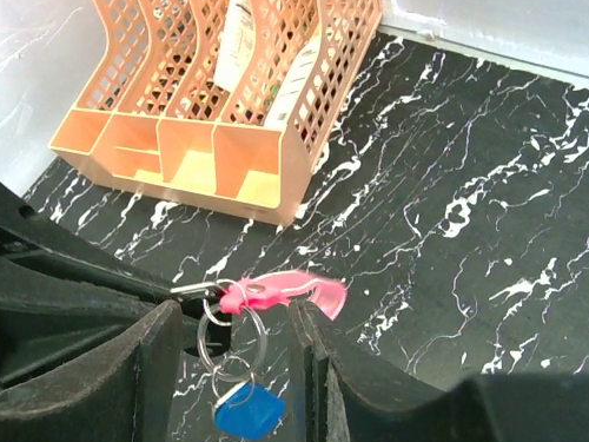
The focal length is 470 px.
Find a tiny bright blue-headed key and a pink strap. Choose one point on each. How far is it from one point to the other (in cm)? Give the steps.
Tiny bright blue-headed key: at (249, 415), depth ≈ 17.3 cm
Pink strap: at (272, 289), depth ≈ 18.6 cm
Gap across the image ≈ 4.7 cm
Depth gap = 18.6 - 17.3 = 1.3 cm
Total distance = √(gap across the image² + depth gap²) = √(4.7² + 1.3²) = 4.9 cm
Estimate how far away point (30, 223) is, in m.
0.166
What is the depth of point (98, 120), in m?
0.591
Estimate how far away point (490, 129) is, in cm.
46.5
